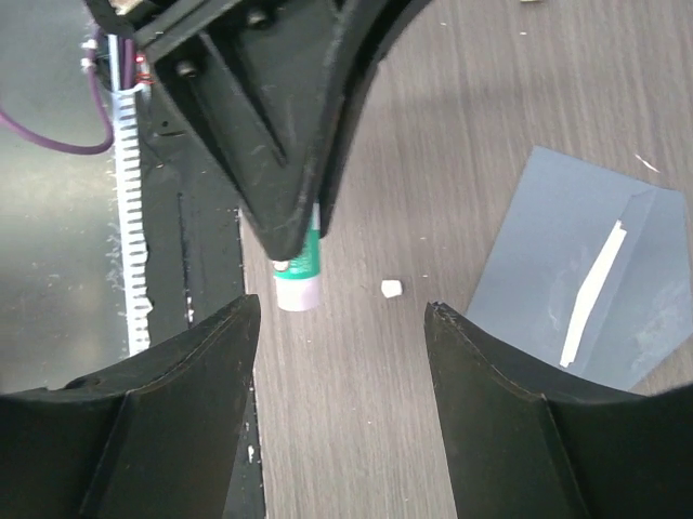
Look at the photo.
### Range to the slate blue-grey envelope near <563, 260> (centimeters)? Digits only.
37.0

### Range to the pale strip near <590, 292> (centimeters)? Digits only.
36.5

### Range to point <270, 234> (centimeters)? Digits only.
15.7

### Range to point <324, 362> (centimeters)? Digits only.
39.9

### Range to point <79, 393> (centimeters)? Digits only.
6.7

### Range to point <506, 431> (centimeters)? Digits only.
7.5

